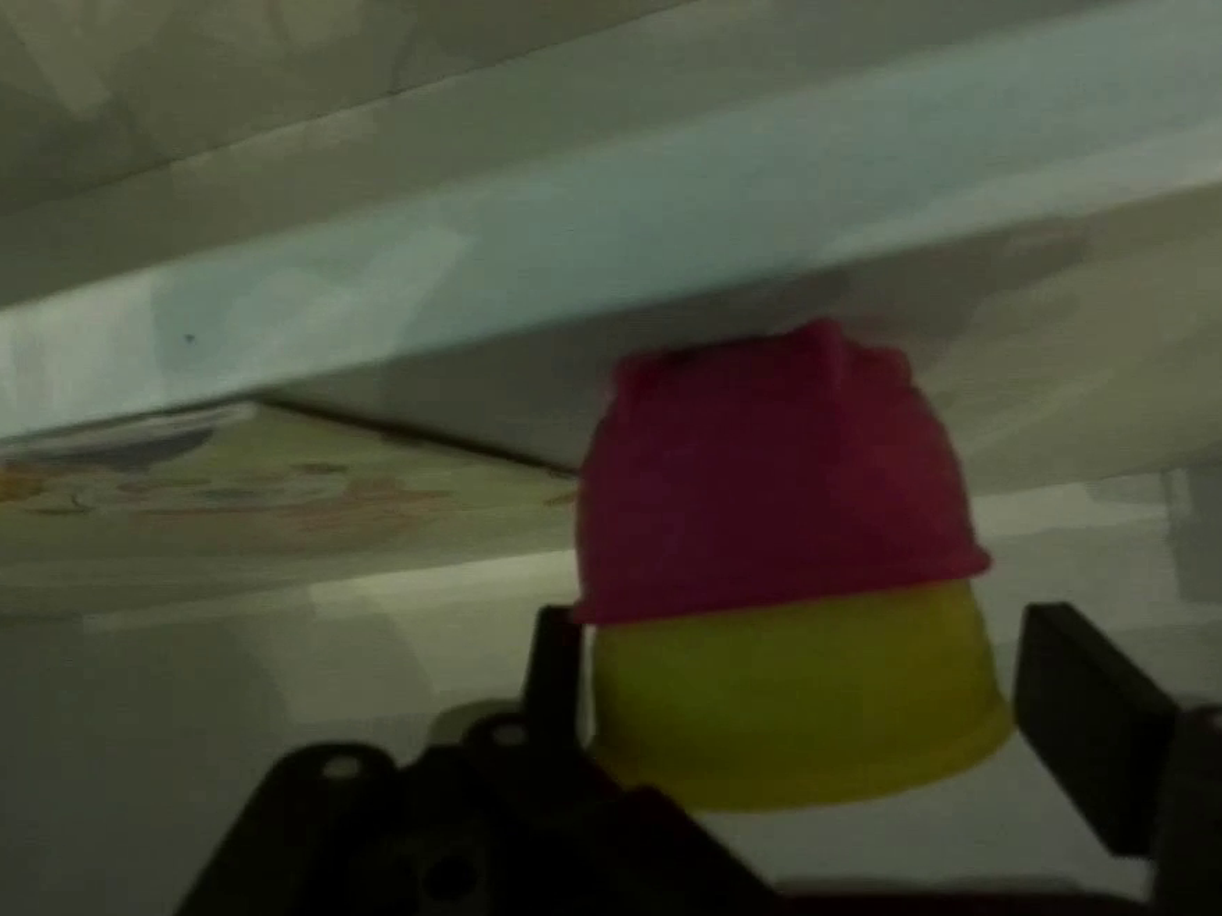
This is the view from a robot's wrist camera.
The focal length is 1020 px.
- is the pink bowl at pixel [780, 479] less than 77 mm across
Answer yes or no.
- yes
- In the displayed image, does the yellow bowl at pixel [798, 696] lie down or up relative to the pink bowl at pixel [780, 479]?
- down
